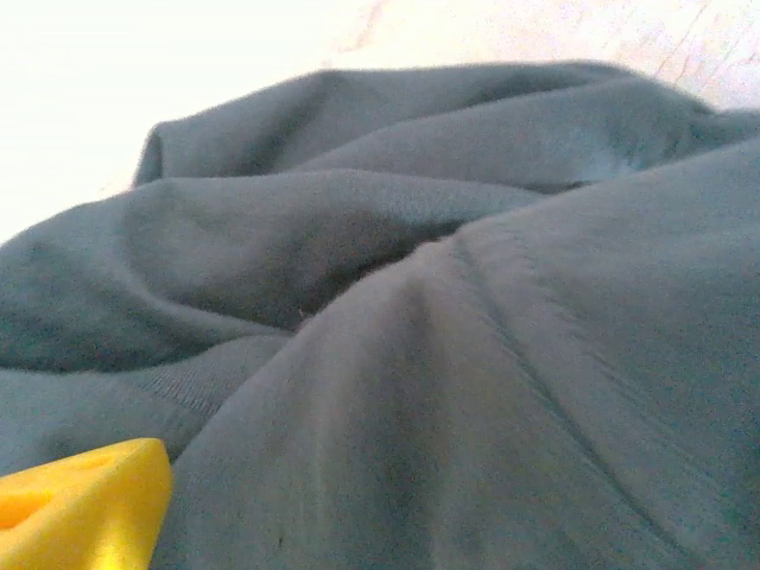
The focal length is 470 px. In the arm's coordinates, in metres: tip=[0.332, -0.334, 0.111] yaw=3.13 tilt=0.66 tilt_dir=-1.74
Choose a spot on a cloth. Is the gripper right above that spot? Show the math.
Cloth: pixel (425, 317)
Where the gripper would land: (377, 462)
Gap right in the image ≈ 0.005 m
Gap up in the image ≈ 0.026 m
Image right, in the arm's axes = (cos(yaw), sin(yaw)) = (cos(3.13), sin(3.13)) = (-1.000, 0.012)
Image up, in the arm's axes = (-sin(yaw), cos(yaw)) = (-0.012, -1.000)
Move = gap right · image right + gap up · image up = 0.005 · (-1.000, 0.012) + 0.026 · (-0.012, -1.000) = (-0.005, -0.026) m
Goal = tip + move = (0.332, -0.334) + (-0.005, -0.026) = (0.327, -0.360) m
Length of the move = √((-0.005)² + (-0.026)²) = 0.026 m
Lined up (within 0.02 m)? 0.026 ≥ 0.02, so no
